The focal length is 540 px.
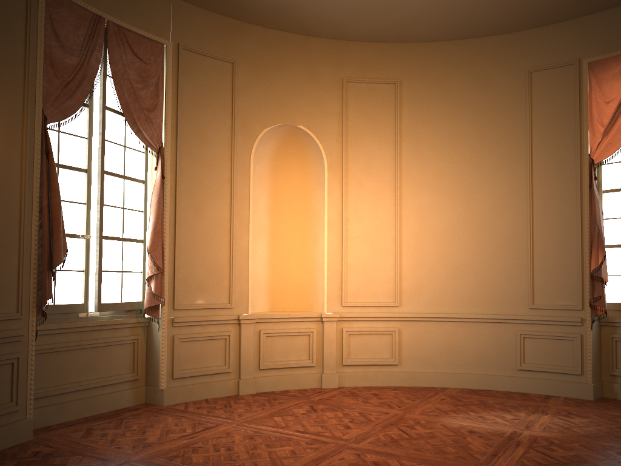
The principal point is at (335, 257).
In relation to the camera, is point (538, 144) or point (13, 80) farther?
point (538, 144)

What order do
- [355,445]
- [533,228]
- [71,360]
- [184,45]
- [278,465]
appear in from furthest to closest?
[533,228] → [184,45] → [71,360] → [355,445] → [278,465]

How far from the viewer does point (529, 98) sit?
6.32m

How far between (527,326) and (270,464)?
12.2ft

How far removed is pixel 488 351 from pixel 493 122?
2.75m

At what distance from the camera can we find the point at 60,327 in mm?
4780

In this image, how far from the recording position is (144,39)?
5434 mm

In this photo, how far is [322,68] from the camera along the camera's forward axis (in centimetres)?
660

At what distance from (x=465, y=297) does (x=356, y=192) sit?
184 cm

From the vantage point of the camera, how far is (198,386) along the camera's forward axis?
18.7ft

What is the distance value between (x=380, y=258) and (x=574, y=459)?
3.32 metres

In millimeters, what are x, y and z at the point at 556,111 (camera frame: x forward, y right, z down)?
(6175, 2538, -1674)

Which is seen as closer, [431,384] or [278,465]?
[278,465]

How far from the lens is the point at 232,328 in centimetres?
602

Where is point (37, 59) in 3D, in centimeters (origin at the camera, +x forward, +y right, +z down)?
(440, -244, -162)

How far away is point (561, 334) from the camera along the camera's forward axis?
6.03m

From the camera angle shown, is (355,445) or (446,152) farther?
(446,152)

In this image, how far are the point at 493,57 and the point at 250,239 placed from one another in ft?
12.0

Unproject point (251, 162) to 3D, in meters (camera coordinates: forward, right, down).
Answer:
(6.20, -0.97, -1.10)

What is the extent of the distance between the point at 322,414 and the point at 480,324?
7.74 feet

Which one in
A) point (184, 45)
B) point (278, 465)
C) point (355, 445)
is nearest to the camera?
point (278, 465)

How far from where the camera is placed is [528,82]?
6.32 m

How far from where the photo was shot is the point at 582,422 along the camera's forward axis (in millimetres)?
4900
